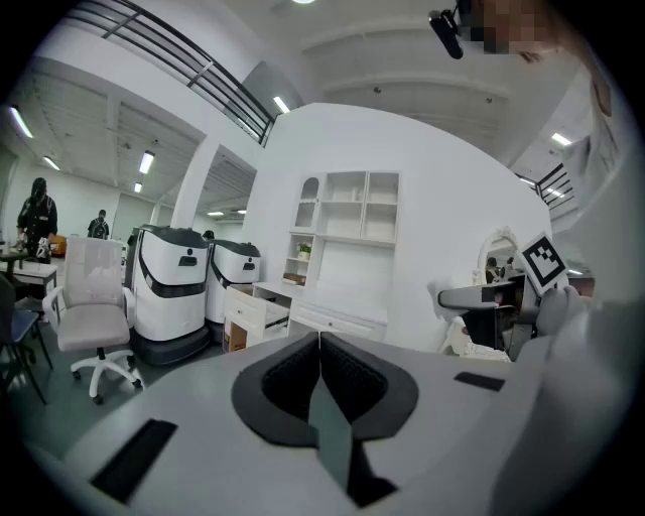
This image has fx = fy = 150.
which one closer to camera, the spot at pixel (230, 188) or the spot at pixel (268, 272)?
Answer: the spot at pixel (268, 272)
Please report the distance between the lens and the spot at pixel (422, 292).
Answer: about 112.3 centimetres
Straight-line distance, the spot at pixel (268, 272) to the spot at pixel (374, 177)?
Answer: about 161.1 centimetres
